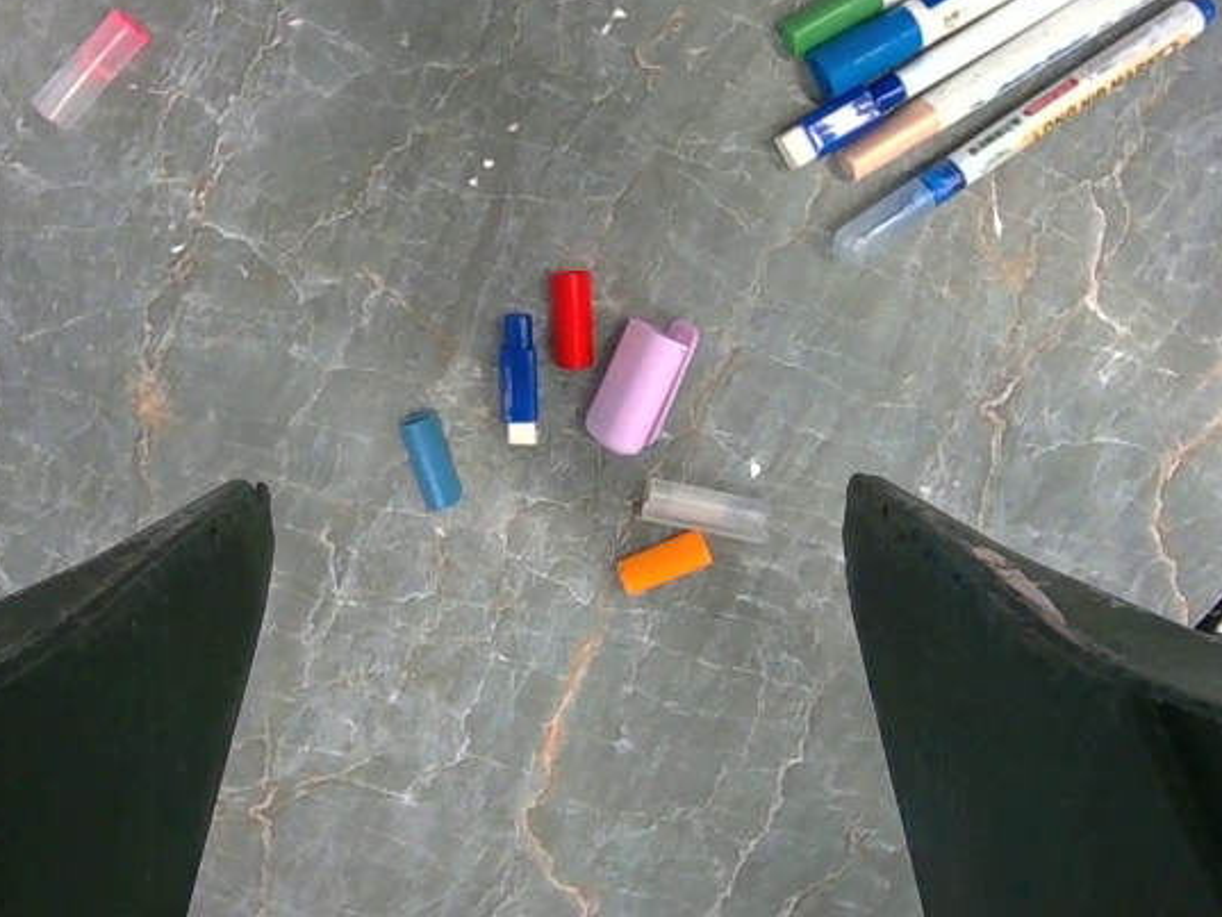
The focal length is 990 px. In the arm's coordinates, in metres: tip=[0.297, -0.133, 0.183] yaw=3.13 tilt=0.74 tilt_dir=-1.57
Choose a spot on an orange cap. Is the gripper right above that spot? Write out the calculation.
Orange cap: at (674, 558)
Going straight down, the gripper lands at: (567, 356)
Error right in the picture ≈ 0.035 m
Error up in the picture ≈ -0.069 m
Picture right, in the arm's axes = (cos(yaw), sin(yaw)) = (cos(3.13), sin(3.13)) = (-1.000, 0.012)
Picture up, in the arm's axes = (-sin(yaw), cos(yaw)) = (-0.012, -1.000)
Move = error right × picture right + error up × picture up = 0.035 × (-1.000, 0.012) + (-0.069) × (-0.012, -1.000) = (-0.034, 0.069) m
New position = tip + move = (0.297, -0.133) + (-0.034, 0.069) = (0.263, -0.064) m
Distance to move = √((-0.034)² + 0.069²) = 0.077 m
Lined up (within 0.02 m)? 0.077 ≥ 0.02, so no
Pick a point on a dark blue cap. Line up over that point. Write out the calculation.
Dark blue cap: at (433, 467)
Going straight down, the gripper lands at: (567, 356)
Error right in the picture ≈ -0.043 m
Error up in the picture ≈ -0.035 m
Picture right, in the arm's axes = (cos(yaw), sin(yaw)) = (cos(3.13), sin(3.13)) = (-1.000, 0.012)
Picture up, in the arm's axes = (-sin(yaw), cos(yaw)) = (-0.012, -1.000)
Move = error right × picture right + error up × picture up = -0.043 × (-1.000, 0.012) + (-0.035) × (-0.012, -1.000) = (0.043, 0.034) m
New position = tip + move = (0.297, -0.133) + (0.043, 0.034) = (0.340, -0.099) m
Distance to move = √(0.043² + 0.034²) = 0.055 m
Lined up before the move (within 0.02 m)? 0.055 ≥ 0.02, so no
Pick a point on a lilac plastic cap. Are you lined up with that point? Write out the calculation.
Lilac plastic cap: at (626, 415)
Going straight down, the gripper lands at: (567, 356)
Error right in the picture ≈ 0.018 m
Error up in the picture ≈ -0.017 m
Picture right, in the arm's axes = (cos(yaw), sin(yaw)) = (cos(3.13), sin(3.13)) = (-1.000, 0.012)
Picture up, in the arm's axes = (-sin(yaw), cos(yaw)) = (-0.012, -1.000)
Move = error right × picture right + error up × picture up = 0.018 × (-1.000, 0.012) + (-0.017) × (-0.012, -1.000) = (-0.018, 0.017) m
New position = tip + move = (0.297, -0.133) + (-0.018, 0.017) = (0.279, -0.116) m
Distance to move = √((-0.018)² + 0.017²) = 0.025 m
Lined up (within 0.02 m)? 0.025 ≥ 0.02, so no
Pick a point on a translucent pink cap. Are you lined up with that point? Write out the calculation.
Translucent pink cap: at (119, 39)
Going straight down, the gripper lands at: (567, 356)
Error right in the picture ≈ -0.133 m
Error up in the picture ≈ 0.097 m
Picture right, in the arm's axes = (cos(yaw), sin(yaw)) = (cos(3.13), sin(3.13)) = (-1.000, 0.012)
Picture up, in the arm's axes = (-sin(yaw), cos(yaw)) = (-0.012, -1.000)
Move = error right × picture right + error up × picture up = -0.133 × (-1.000, 0.012) + 0.097 × (-0.012, -1.000) = (0.132, -0.099) m
New position = tip + move = (0.297, -0.133) + (0.132, -0.099) = (0.429, -0.232) m
Distance to move = √(0.132² + (-0.099)²) = 0.165 m
Lined up (within 0.02 m)? 0.165 ≥ 0.02, so no
